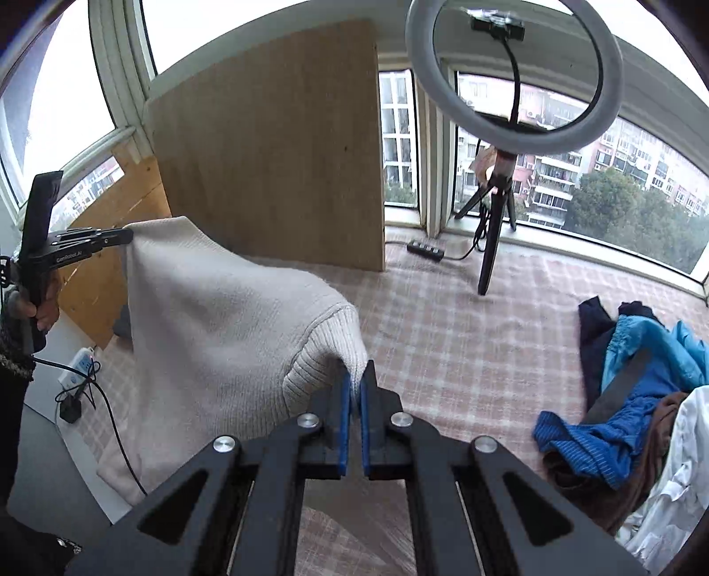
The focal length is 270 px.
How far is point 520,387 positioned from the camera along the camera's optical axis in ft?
0.95

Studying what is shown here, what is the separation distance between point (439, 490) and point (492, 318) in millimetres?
363

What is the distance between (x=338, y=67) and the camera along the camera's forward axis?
295mm

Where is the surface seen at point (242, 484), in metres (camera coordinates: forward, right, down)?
(0.061, -0.033, 0.055)

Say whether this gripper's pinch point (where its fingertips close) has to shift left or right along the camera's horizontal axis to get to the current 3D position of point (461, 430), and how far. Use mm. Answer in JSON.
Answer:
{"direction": "right", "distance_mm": 119}

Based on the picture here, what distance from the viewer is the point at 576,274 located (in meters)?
0.39

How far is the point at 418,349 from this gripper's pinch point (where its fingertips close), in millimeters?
240

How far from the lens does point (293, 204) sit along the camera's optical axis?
1.516 ft

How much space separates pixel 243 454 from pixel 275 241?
49.9cm

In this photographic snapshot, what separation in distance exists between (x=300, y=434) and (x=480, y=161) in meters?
0.40

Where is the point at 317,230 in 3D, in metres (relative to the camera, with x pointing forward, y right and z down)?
(0.478, -0.069, -0.119)

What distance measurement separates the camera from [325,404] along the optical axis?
0.303 feet

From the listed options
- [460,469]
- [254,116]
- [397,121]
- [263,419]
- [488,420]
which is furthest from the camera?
[397,121]

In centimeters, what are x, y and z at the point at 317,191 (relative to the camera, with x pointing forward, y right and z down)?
(43.3, -6.5, -17.7)

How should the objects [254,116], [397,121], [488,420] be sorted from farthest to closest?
[397,121], [254,116], [488,420]

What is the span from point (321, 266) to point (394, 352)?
22.2 centimetres

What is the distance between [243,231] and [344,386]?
0.52 m

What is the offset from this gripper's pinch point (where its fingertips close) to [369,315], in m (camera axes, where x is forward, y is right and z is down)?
(0.273, 0.019, -0.008)

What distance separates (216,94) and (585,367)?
0.77 m

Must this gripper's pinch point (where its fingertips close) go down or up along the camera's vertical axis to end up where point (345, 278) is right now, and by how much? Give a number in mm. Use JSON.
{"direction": "up", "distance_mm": 66}

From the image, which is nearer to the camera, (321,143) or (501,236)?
(321,143)

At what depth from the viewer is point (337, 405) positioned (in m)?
0.09

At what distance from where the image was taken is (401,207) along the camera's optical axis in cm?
57.7

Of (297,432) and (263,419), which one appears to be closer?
(297,432)

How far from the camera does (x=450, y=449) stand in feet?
0.23

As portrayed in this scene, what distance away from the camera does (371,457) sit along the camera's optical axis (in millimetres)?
68

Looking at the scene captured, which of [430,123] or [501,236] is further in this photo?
[501,236]
